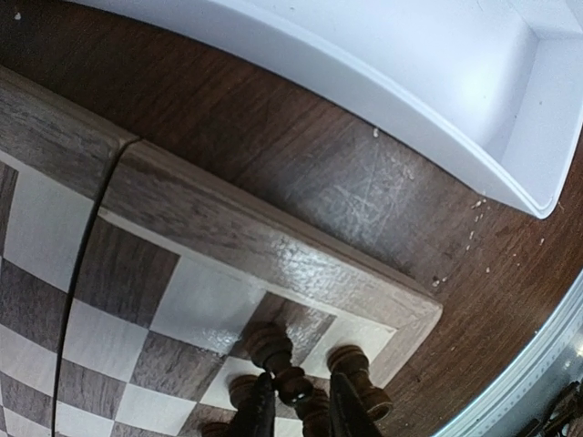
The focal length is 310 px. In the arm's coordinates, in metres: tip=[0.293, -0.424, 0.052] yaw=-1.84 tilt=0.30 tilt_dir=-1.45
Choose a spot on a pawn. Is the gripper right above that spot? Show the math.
Pawn: at (347, 360)
Where the gripper would land: (303, 386)
Offset right in the picture ≈ 0.022 m
Offset up in the picture ≈ -0.005 m (as if seen from straight overhead; perspective puts the point's pixel above the landing spot)
Picture right, in the arm's axes = (cos(yaw), sin(yaw)) = (cos(-1.84), sin(-1.84)) = (-0.266, -0.964)
Picture up, in the arm's axes = (-sin(yaw), cos(yaw)) = (0.964, -0.266)
Move = offset right * picture right + offset up * picture up = 0.022 * (-0.266, -0.964) + (-0.005) * (0.964, -0.266) = (-0.011, -0.020) m
Goal = tip + move = (0.293, -0.424) + (-0.011, -0.020) = (0.282, -0.444) m
Length of the move = sqrt((-0.011)^2 + (-0.020)^2) = 0.023 m
Lined up (within 0.02 m)? 0.023 >= 0.02, so no
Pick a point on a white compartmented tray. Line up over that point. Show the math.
White compartmented tray: at (472, 81)
Where the gripper would land: (303, 386)
Offset right in the picture ≈ 0.092 m
Offset up in the picture ≈ 0.108 m
Picture right, in the arm's axes = (cos(yaw), sin(yaw)) = (cos(-1.84), sin(-1.84)) = (-0.266, -0.964)
Picture up, in the arm's axes = (-sin(yaw), cos(yaw)) = (0.964, -0.266)
Move = offset right * picture right + offset up * picture up = 0.092 * (-0.266, -0.964) + 0.108 * (0.964, -0.266) = (0.080, -0.117) m
Goal = tip + move = (0.293, -0.424) + (0.080, -0.117) = (0.373, -0.541) m
Length of the move = sqrt(0.080^2 + (-0.117)^2) = 0.142 m
Lined up already (within 0.02 m)? 0.142 >= 0.02, so no
